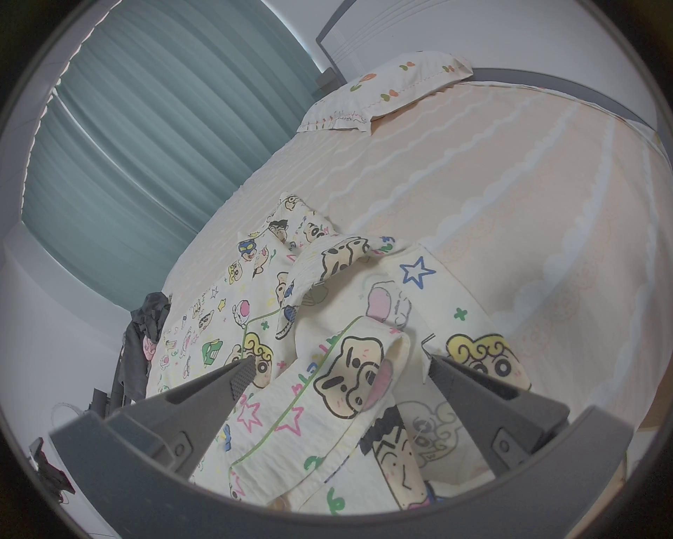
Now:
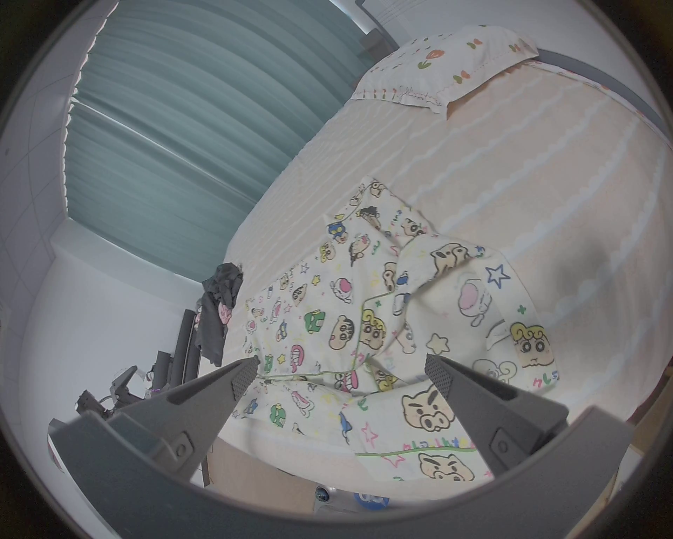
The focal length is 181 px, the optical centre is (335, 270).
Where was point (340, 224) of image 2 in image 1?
[251, 241]
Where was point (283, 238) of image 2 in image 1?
[207, 264]
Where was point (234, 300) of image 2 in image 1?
[159, 333]
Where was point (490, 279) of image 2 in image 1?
[407, 278]
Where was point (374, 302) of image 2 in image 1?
[260, 324]
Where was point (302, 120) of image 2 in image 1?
[255, 154]
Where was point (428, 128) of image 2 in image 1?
[353, 144]
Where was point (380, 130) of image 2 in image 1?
[312, 153]
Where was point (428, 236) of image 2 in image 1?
[327, 237]
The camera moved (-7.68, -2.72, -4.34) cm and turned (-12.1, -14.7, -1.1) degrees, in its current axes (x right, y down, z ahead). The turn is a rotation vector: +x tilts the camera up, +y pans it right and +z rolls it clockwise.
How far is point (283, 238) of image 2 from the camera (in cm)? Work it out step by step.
Same point in image 1: (207, 264)
Lens distortion: too large to triangulate
Depth by eye ≈ 57.5 cm
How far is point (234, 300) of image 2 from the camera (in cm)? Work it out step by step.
Same point in image 1: (159, 333)
Lens distortion: too large to triangulate
Depth by eye ≈ 73.1 cm
